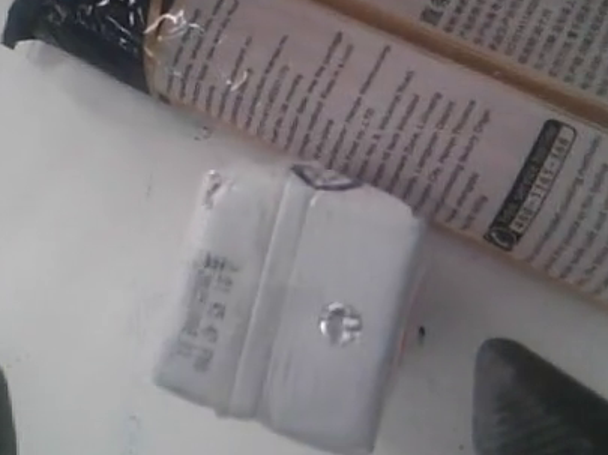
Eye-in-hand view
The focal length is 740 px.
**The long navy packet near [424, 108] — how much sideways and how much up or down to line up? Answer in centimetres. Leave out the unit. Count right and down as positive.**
(5.3, -2.9)

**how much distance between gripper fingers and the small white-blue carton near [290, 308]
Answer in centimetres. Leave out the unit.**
2.2

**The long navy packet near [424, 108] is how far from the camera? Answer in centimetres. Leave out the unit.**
20.1

